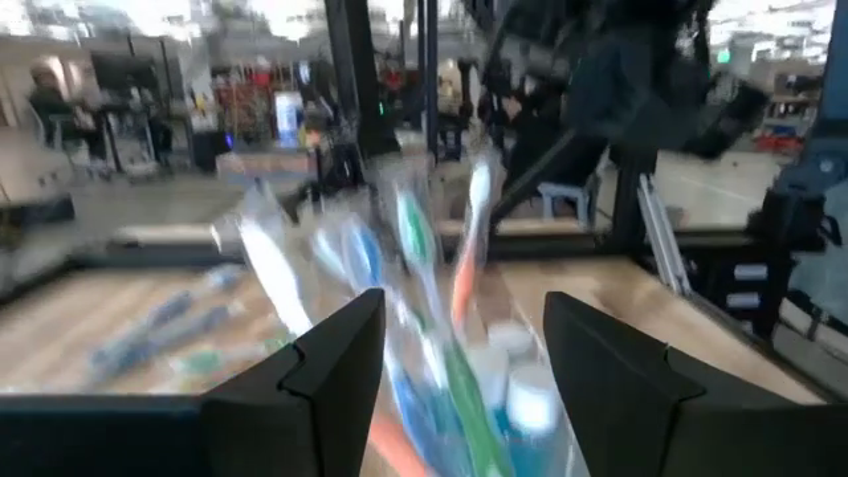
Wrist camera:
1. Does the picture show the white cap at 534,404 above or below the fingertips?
below
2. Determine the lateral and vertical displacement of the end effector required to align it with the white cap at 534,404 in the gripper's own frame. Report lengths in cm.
3.5 centimeters right / 7.0 centimeters down
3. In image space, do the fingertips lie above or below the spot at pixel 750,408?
above
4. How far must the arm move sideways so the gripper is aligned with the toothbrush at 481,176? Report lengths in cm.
2.7 centimeters right
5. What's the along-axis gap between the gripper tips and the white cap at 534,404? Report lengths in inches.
1.9 inches
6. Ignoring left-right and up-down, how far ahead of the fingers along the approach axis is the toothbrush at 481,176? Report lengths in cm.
20.2 centimeters
